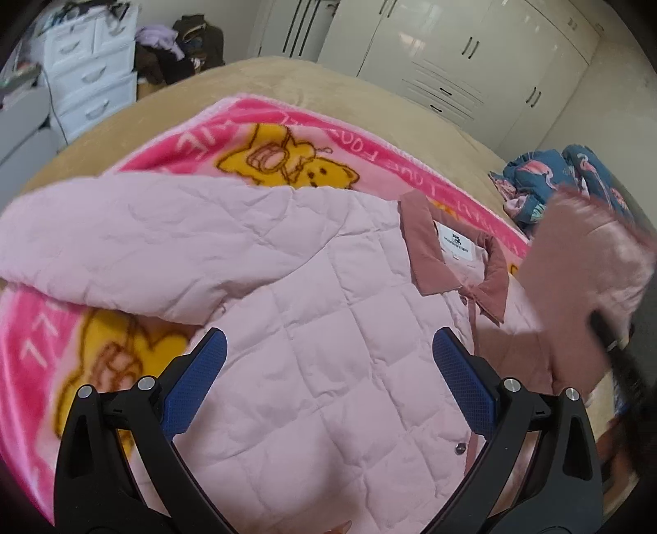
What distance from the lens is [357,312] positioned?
247mm

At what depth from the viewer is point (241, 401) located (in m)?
0.159

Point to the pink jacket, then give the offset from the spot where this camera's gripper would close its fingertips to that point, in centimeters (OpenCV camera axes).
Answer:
(328, 328), offset (0.1, 2.6, 9.4)

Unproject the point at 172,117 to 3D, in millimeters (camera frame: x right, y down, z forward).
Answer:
(-334, -310, 401)

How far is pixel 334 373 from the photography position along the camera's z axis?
202 mm

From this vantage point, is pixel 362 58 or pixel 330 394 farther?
pixel 362 58

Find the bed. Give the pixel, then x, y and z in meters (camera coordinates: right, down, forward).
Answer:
[287,78], at (-0.153, -0.694, 0.765)

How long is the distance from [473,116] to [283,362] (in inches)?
104.70

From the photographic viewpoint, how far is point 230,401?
15.6 centimetres

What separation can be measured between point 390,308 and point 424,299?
5.4cm

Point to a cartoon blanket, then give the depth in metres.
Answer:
(254,135), 0.375 metres

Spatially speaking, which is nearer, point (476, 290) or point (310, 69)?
point (476, 290)

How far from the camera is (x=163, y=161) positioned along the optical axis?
29.0 centimetres

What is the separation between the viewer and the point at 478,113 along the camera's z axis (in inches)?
71.50

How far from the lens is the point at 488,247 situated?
0.403m

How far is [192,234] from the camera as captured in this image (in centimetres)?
21.3

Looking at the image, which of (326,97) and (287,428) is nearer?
(287,428)

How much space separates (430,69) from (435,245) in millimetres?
2285

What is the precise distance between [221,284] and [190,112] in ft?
1.554

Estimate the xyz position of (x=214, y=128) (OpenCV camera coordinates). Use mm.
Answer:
(-184, -215, 338)
